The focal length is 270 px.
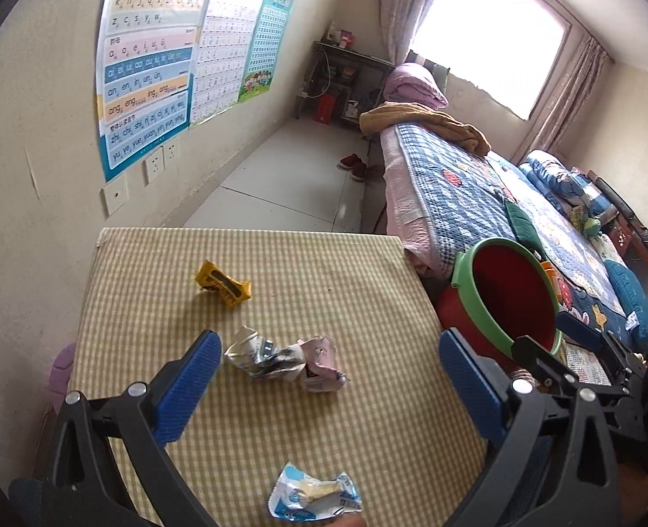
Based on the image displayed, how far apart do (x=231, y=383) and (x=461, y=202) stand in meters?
0.700

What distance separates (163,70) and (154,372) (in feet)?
2.357

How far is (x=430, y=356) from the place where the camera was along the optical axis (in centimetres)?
36.2

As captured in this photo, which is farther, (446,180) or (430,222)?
(446,180)

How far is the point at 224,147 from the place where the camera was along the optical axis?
111.8 cm

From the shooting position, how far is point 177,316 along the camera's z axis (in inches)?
11.80

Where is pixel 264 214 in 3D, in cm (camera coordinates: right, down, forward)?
(-26.6, -21.8, 115.8)

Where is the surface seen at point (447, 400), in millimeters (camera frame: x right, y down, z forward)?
(175, 196, 317)

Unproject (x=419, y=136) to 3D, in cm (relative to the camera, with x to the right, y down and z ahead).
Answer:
(41.4, -55.4, 102.8)

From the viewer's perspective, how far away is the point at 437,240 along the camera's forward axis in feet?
1.614

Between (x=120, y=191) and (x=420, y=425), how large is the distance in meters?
0.816

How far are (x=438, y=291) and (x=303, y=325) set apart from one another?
11.68 inches

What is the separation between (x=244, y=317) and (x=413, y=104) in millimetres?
1506

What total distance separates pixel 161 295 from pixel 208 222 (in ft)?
2.609

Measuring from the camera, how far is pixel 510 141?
2179mm

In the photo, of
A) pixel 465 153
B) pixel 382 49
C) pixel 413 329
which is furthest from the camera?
pixel 382 49

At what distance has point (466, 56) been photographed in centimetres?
170.3

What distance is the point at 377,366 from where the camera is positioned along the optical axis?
33.3 centimetres

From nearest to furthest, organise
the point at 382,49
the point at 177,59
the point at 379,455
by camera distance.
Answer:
the point at 379,455
the point at 177,59
the point at 382,49

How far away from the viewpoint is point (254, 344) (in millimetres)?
269

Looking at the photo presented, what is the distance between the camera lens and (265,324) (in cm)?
33.3

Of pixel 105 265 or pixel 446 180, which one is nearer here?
pixel 105 265

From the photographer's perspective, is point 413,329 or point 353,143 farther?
point 353,143
